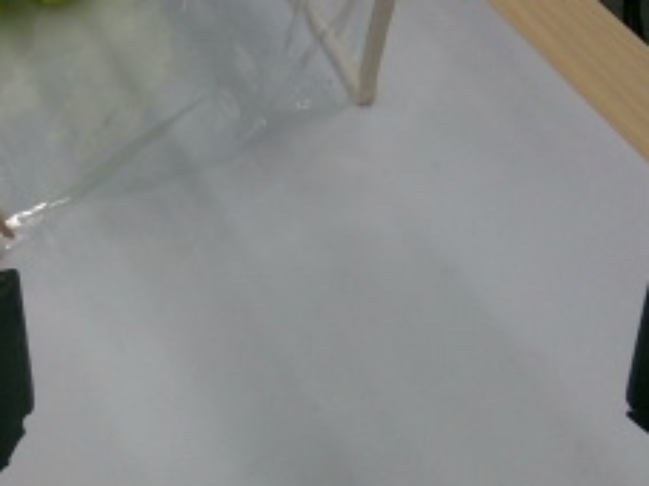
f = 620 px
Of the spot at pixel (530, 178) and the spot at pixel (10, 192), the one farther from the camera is the spot at pixel (530, 178).
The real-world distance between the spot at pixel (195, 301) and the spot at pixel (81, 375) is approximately 6.0 centimeters.
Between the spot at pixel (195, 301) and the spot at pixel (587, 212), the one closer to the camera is the spot at pixel (195, 301).
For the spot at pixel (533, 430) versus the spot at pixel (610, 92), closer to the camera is the spot at pixel (533, 430).
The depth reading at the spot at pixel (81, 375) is 26.4 centimeters.
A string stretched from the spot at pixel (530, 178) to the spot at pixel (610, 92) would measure 11.8 centimeters.
